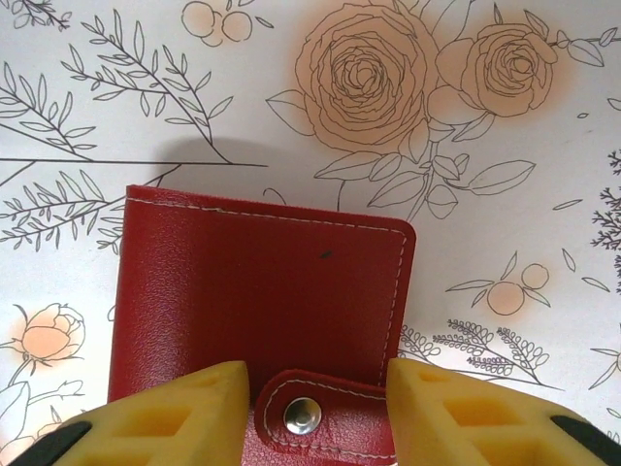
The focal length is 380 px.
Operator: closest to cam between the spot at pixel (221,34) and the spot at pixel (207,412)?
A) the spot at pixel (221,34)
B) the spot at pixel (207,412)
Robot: B)
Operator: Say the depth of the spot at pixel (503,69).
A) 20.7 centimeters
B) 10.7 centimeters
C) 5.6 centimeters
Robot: B)
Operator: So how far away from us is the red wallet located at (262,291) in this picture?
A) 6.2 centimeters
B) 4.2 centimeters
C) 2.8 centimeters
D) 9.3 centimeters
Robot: D)
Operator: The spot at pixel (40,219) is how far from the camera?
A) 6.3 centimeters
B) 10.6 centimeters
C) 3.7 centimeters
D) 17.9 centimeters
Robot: B)
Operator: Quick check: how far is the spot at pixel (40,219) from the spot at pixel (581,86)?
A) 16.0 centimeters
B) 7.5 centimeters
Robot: A)
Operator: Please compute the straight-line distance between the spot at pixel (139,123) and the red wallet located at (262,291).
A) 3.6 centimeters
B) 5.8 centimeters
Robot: B)
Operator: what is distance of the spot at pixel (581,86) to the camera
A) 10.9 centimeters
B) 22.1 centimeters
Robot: A)
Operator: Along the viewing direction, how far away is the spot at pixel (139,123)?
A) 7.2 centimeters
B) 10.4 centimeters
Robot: B)
